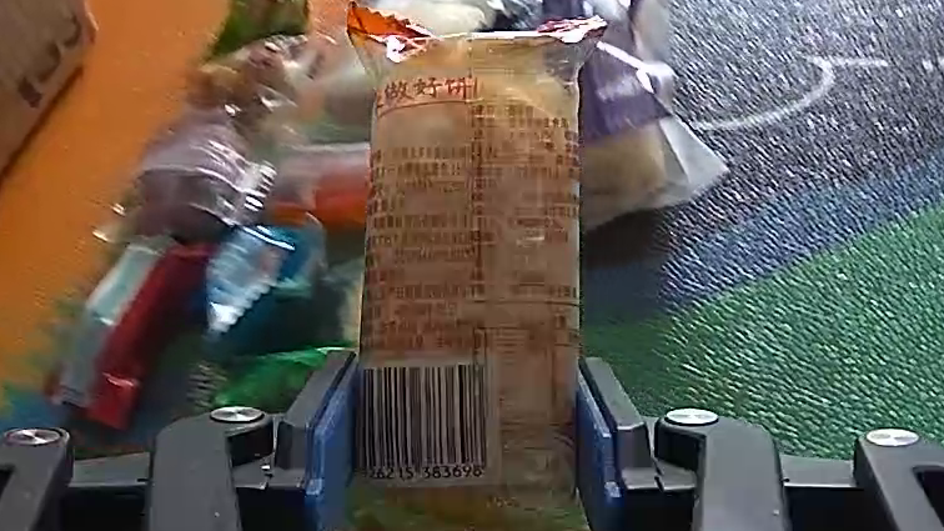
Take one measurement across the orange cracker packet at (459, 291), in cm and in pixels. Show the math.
Real span ~ 3.1 cm
Edge pixels: (363, 291), (578, 291)
Span in the image = 578 - 363 = 215 px
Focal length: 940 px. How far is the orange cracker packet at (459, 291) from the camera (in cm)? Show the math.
Depth = focal length * real span / span in the image = 940 * 3.1 / 215 = 13.6 cm
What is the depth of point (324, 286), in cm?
24.7
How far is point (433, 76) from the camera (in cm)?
14.6
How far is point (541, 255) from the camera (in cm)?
13.5
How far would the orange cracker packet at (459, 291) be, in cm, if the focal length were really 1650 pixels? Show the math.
Depth = focal length * real span / span in the image = 1650 * 3.1 / 215 = 23.8 cm
